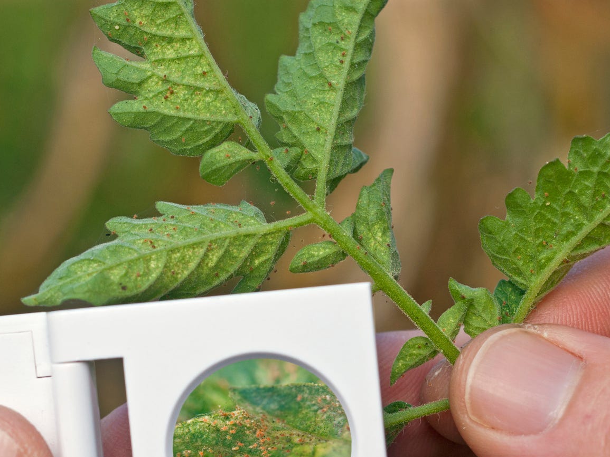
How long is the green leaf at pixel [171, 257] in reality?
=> about 1.5 inches
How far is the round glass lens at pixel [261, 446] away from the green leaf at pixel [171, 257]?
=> about 1.2 inches
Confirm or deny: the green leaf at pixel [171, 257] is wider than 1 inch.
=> no
